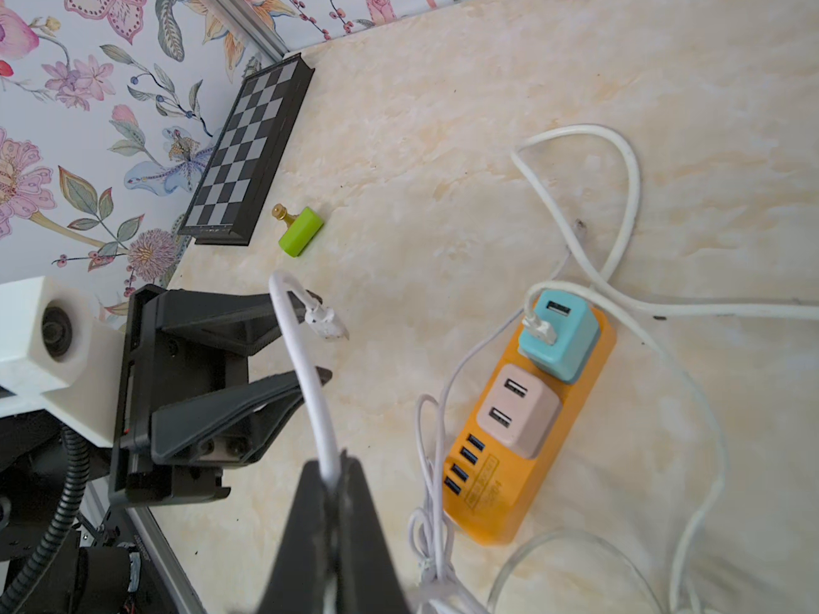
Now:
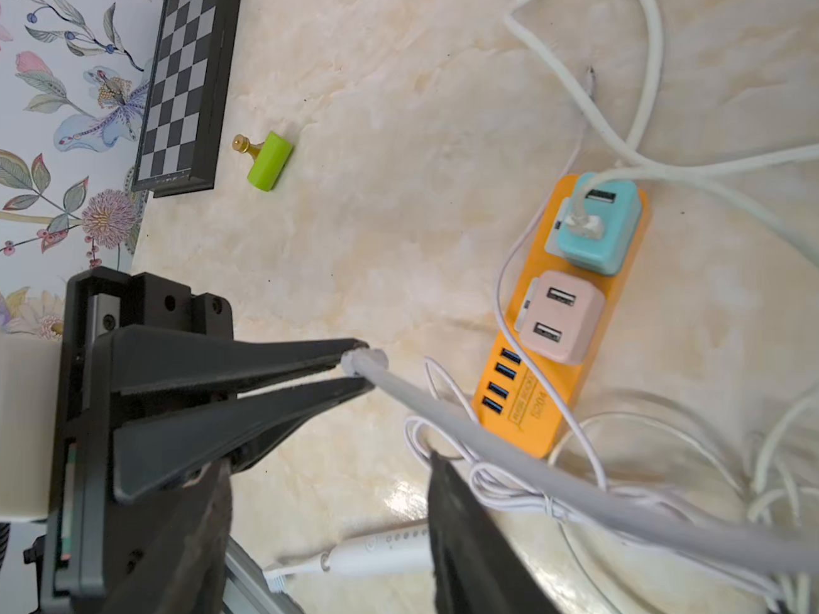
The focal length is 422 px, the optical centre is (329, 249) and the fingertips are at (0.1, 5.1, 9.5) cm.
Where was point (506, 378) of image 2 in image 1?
[468, 462]
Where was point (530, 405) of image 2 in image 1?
[485, 491]
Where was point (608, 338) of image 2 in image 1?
[567, 444]
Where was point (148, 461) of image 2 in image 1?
[173, 431]
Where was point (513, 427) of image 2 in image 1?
[466, 509]
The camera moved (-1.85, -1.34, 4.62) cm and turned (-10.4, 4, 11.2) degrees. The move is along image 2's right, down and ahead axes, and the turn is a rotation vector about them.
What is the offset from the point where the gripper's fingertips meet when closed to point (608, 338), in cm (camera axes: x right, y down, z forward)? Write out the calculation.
In image 1: (567, 444)
Lens distortion: small
Without the rotation = (567, 444) rotated by (10.4, -4, -11.2) degrees = (541, 311)
Shift in x = 541 - 608 = -67 px
Pixels from centre = 541 - 329 = 212 px
Depth = (focal length · move right - pixels from centre · move ahead) / shift = (422 · (-1.85) - 212 · 4.62) / (-67) = (-780.7 - 979.44) / (-67) = -1760.14 / (-67) = 26.3 cm
Right of the camera ≈ 17.5 cm
Down from the camera ≈ 5.2 cm
Offset = (right, down, depth) - fingertips = (17.5, 5.2, 26.3) - (0.1, 5.1, 9.5) = (17.4, 0.1, 16.8) cm
Is that point where the fingertips would close? no
